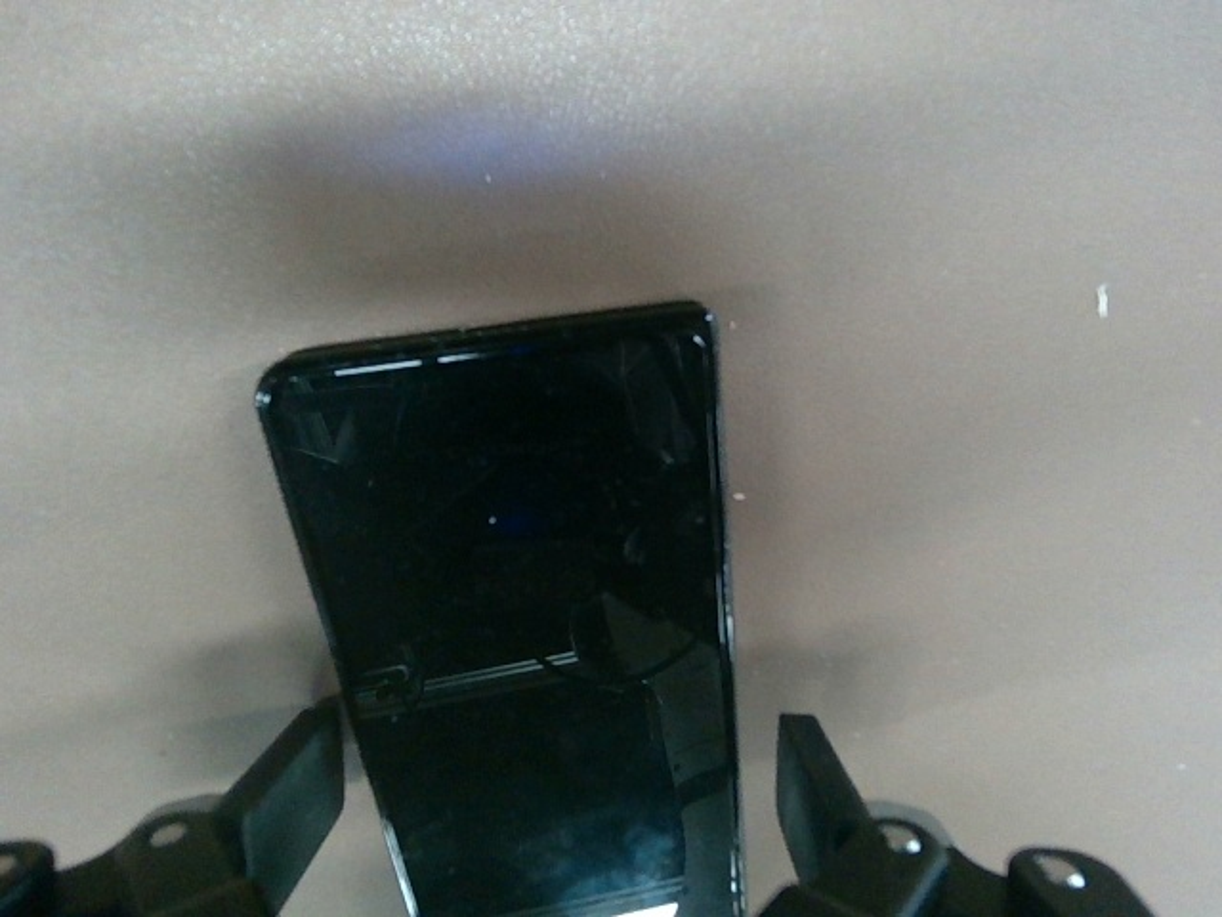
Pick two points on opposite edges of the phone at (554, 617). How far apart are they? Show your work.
Real span ≈ 7.0 cm
Endpoints: (328, 630), (728, 608)
Span in pixels = √((728 - 328)² + (630 - 608)²) = 401 px
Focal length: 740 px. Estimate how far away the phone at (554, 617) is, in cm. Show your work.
Depth = focal length · real span / span in pixels = 740 · 7.0 / 401 = 12.9 cm
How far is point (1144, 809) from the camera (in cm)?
18.3
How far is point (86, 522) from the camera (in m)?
0.125
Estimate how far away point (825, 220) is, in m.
0.120
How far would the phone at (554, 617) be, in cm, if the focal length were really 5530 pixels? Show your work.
Depth = focal length · real span / span in pixels = 5530 · 7.0 / 401 = 96.5 cm
